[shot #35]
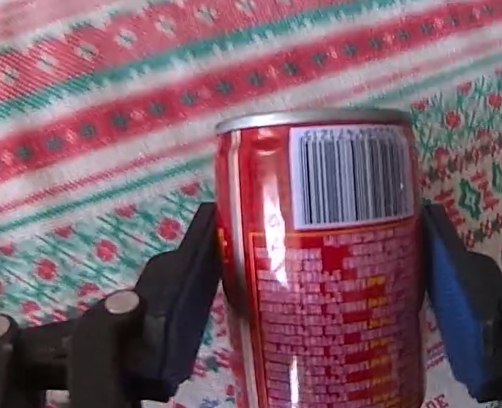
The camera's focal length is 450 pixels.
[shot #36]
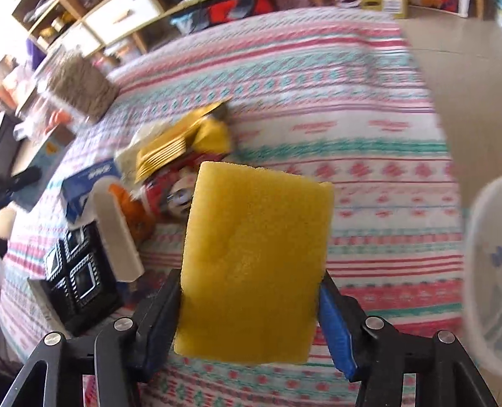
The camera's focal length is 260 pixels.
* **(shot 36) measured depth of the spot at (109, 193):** 21.7 centimeters
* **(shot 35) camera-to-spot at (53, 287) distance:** 13.5 centimeters
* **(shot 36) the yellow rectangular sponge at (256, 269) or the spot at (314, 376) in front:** the yellow rectangular sponge at (256, 269)
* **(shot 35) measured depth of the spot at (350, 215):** 9.0 centimeters
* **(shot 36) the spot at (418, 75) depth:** 21.4 centimeters
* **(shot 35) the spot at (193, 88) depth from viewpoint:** 14.3 centimeters
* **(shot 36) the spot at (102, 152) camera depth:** 32.2 centimeters
